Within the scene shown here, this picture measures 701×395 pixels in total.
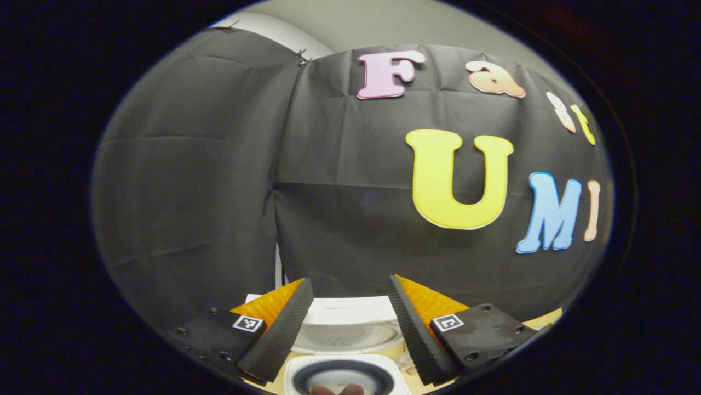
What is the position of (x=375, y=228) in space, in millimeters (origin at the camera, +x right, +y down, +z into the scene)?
(79, 101, 549)

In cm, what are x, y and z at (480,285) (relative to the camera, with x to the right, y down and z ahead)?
(44.1, 32.5, 40.3)

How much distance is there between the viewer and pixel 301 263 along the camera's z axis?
662 mm

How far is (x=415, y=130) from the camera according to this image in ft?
1.621

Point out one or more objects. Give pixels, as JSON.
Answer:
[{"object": "open rice cooker", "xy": [345, 373]}]

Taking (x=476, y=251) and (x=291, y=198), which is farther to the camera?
(x=291, y=198)

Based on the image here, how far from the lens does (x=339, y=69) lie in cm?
61.9

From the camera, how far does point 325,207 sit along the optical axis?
2.020ft

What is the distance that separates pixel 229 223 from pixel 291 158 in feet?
1.252

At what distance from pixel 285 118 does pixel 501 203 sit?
37.01 inches

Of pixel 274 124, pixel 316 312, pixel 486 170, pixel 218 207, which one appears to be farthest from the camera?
pixel 274 124

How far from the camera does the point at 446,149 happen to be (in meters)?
0.453

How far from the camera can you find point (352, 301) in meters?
0.196

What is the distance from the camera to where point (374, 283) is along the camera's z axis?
54.7 centimetres

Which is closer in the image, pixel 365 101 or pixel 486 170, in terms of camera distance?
pixel 486 170

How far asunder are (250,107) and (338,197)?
0.560 meters

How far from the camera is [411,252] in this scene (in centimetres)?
50.4

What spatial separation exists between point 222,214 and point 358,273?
0.536 m
